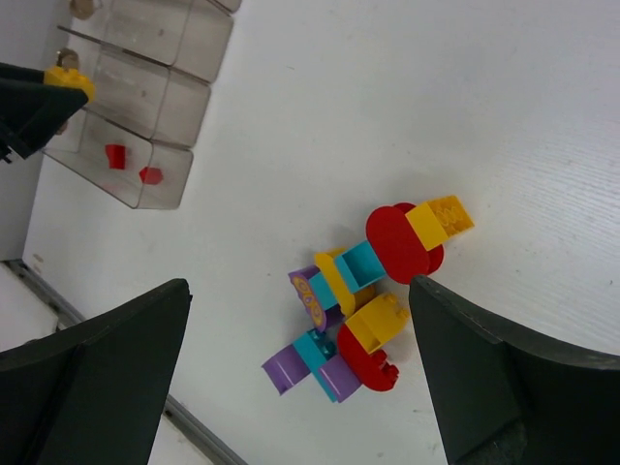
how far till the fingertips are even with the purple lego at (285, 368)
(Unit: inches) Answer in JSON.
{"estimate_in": 1.8}
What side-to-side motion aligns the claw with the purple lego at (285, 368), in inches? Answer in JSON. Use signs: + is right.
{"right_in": -0.7}
